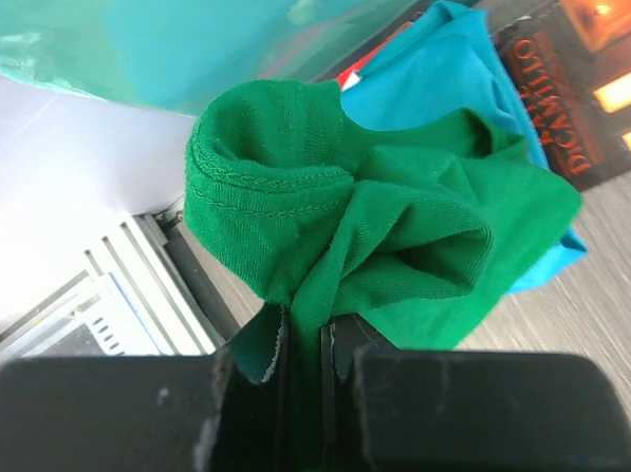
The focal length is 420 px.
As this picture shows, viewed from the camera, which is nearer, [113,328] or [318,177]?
[318,177]

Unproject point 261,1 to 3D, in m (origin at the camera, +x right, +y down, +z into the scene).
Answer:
(-0.026, -0.113, 0.200)

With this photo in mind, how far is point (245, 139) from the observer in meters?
0.110

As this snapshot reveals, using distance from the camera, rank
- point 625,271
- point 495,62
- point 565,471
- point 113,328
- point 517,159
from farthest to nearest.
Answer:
point 113,328 > point 625,271 > point 495,62 > point 517,159 > point 565,471

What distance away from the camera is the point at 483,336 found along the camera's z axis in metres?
0.340

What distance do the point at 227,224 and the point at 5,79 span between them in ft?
0.419

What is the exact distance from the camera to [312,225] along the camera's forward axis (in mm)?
105

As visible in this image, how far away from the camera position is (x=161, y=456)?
0.029 metres

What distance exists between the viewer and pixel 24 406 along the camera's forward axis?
0.031m

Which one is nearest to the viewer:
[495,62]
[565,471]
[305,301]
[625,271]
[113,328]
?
[565,471]

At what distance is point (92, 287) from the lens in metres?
0.449

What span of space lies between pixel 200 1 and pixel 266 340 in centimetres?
15.3

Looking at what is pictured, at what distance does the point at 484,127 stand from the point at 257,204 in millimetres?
172

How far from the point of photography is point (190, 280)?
0.422m

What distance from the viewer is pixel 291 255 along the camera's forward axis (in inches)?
4.16

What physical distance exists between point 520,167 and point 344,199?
13.0cm

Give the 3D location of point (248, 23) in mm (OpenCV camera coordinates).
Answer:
(-34, -109, 211)

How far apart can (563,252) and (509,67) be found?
131 mm

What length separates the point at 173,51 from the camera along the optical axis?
0.199m

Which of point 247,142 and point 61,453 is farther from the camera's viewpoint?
point 247,142

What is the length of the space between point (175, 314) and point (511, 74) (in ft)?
1.194

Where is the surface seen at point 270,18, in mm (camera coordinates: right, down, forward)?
(-24, -114, 217)

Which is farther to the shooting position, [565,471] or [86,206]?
[86,206]
